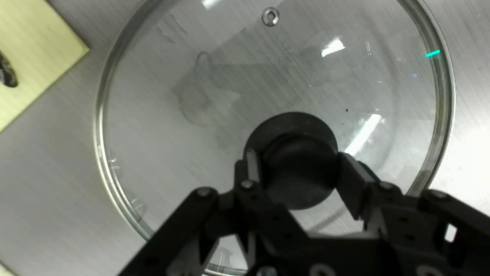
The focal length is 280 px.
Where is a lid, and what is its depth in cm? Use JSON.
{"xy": [220, 63], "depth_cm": 23.4}
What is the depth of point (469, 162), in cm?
26.1
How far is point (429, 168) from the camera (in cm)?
21.8
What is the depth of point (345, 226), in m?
0.281
